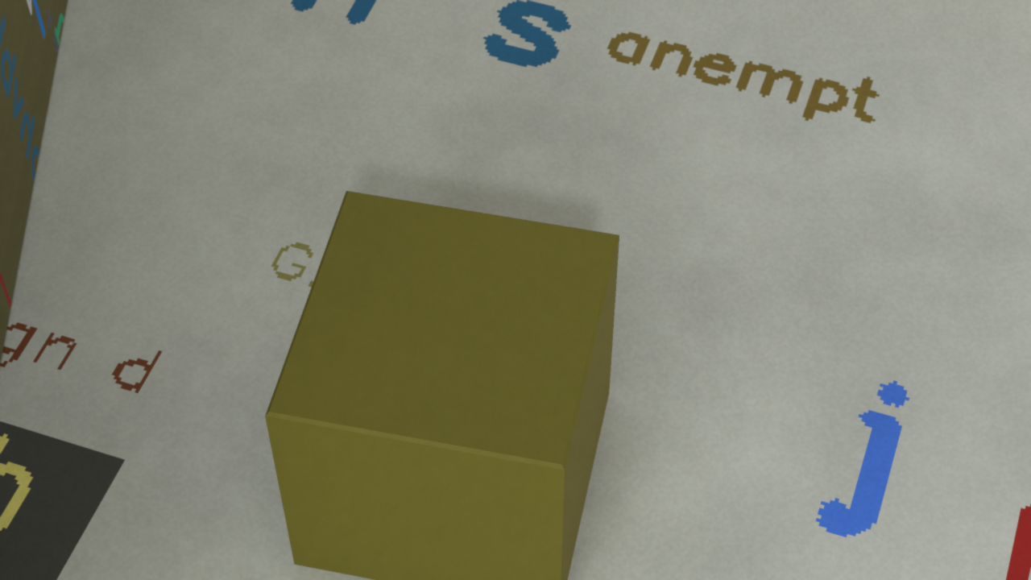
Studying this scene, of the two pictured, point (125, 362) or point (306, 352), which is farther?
point (125, 362)

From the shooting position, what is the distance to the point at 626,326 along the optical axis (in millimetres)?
327

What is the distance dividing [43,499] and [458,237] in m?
0.085

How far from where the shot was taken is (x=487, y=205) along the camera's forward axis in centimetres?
34.4

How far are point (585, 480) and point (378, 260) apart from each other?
0.167ft

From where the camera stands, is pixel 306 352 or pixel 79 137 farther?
pixel 79 137

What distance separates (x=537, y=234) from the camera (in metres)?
0.283

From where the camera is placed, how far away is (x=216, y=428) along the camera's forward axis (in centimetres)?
31.4

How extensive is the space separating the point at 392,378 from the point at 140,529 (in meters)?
0.062

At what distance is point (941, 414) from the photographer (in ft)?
1.033

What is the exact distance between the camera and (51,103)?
36.1 cm

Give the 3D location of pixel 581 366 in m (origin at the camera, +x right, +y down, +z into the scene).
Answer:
(0.010, 0.011, 0.267)

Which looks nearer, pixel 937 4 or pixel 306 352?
pixel 306 352

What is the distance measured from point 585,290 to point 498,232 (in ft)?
0.057

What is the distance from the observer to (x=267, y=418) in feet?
0.864

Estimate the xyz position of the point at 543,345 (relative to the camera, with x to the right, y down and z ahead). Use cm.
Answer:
(0.4, 0.8, 27.0)

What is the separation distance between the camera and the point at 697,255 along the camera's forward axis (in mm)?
337
